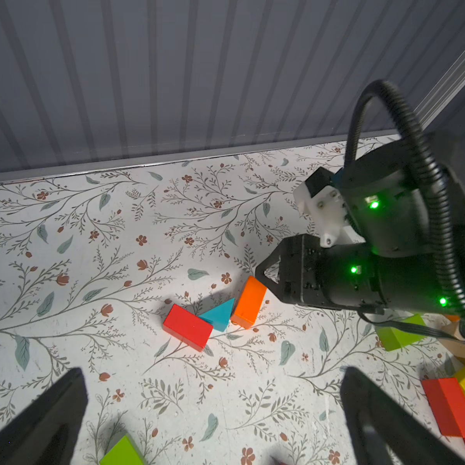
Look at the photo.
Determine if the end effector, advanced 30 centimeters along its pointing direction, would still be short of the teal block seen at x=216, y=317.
No.
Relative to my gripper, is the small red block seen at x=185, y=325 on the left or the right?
That's left.
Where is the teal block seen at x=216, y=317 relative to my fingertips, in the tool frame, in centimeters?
The fingertips will meet the teal block seen at x=216, y=317 after a gripper-frame move of 0.5 centimeters to the right, 15.4 centimeters down and 18.9 centimeters forward.
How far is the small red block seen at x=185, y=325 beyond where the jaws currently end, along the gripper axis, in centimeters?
17.9 centimeters or so.
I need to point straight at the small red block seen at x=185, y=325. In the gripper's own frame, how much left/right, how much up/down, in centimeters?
It's 3.3 centimeters to the left and 15.6 centimeters down in the gripper's frame.
